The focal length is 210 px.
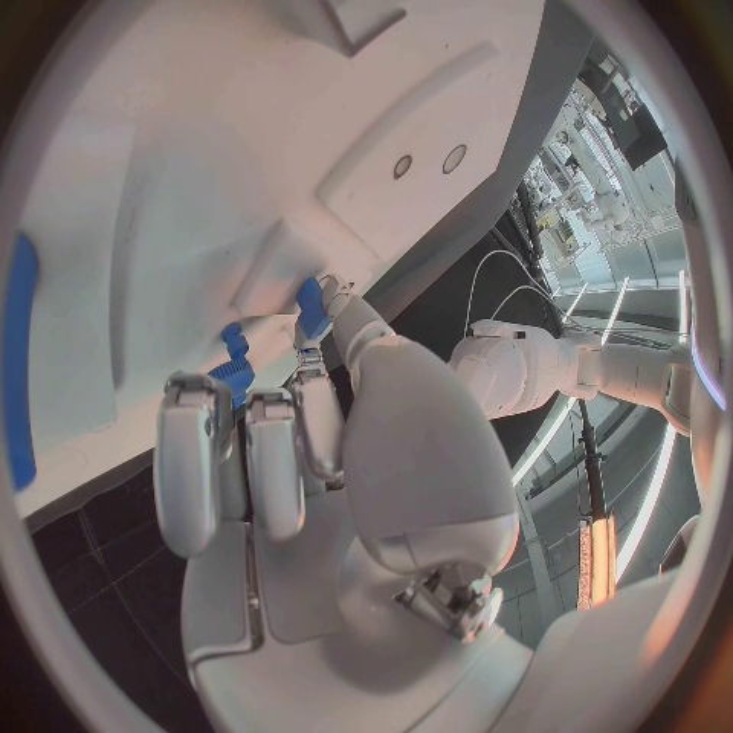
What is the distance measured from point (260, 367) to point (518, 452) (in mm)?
1404

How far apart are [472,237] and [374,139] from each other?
45.4cm

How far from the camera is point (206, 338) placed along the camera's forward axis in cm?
10.5

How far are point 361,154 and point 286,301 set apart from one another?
0.09 m

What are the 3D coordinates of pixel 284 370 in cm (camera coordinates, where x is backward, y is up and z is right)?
(-28.0, -0.5, -10.6)

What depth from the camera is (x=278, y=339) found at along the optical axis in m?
0.19

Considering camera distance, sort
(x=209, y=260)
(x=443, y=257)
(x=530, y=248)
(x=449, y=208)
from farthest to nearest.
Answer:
(x=530, y=248), (x=443, y=257), (x=449, y=208), (x=209, y=260)

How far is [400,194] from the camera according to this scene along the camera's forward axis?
109 millimetres

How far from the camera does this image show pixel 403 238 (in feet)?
0.57

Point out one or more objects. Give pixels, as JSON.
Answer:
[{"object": "board", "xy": [229, 138]}]

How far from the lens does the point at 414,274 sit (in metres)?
0.34

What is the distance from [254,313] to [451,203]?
0.20 meters

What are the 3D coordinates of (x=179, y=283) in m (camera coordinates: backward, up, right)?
(-0.064, 0.028, -0.075)

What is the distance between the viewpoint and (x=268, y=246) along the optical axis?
3.41 inches

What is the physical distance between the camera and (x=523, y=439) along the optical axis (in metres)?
0.99

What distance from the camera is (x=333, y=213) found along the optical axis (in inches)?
3.56

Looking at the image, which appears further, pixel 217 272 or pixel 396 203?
pixel 396 203

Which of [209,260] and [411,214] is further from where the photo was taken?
[411,214]
